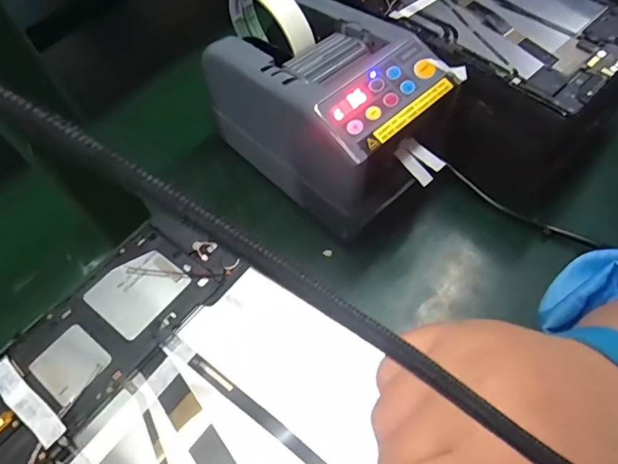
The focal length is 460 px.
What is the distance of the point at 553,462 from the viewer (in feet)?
0.328

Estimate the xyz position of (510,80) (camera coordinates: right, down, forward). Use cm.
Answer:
(14.9, -11.2, 32.8)

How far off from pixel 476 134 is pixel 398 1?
134mm

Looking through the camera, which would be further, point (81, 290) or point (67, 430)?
point (81, 290)

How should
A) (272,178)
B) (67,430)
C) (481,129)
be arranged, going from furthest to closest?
(272,178), (481,129), (67,430)

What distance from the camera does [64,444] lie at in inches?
8.33

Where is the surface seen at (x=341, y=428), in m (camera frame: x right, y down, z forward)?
(0.015, 0.084, 0.203)

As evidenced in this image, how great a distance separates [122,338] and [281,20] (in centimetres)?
23.4

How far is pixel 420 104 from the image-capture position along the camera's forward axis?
0.302 metres

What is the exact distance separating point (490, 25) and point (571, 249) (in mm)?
197

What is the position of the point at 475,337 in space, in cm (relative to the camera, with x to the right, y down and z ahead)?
(6.0, 3.8, 16.5)

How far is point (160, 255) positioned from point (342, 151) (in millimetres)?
125

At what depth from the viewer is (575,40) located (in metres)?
0.349

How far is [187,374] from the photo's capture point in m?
0.224

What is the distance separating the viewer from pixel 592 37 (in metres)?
0.343

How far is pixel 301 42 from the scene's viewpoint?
0.338 meters

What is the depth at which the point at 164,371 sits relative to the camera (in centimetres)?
22.6

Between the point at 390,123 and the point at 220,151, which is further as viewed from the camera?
the point at 220,151

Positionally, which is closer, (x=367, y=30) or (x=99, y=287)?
(x=99, y=287)

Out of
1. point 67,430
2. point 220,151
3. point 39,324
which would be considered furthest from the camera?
point 220,151

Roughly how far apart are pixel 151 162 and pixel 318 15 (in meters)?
0.288

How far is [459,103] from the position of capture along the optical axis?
0.373 meters

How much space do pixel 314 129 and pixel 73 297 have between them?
169mm
